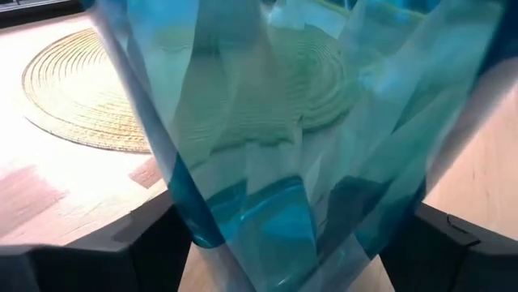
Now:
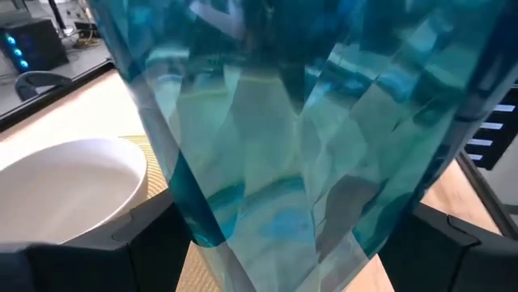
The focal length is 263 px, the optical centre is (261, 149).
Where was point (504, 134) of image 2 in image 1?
out of view
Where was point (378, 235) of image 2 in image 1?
on the gripper
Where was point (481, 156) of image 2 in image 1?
out of view
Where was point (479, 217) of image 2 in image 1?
out of view
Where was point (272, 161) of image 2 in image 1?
moved
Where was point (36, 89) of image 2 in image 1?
out of view
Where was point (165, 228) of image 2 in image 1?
on the gripper
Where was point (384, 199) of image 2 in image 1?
on the gripper
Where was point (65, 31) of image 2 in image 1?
out of view
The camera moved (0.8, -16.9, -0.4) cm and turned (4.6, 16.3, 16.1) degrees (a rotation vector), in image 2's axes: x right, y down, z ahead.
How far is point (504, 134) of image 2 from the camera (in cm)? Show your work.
In image 1: out of view, so can't triangulate
Depth by eye ≈ 57.1 cm
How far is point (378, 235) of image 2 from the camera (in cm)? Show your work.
In image 1: it moves with the camera, so can't triangulate
Depth by eye ≈ 7.5 cm
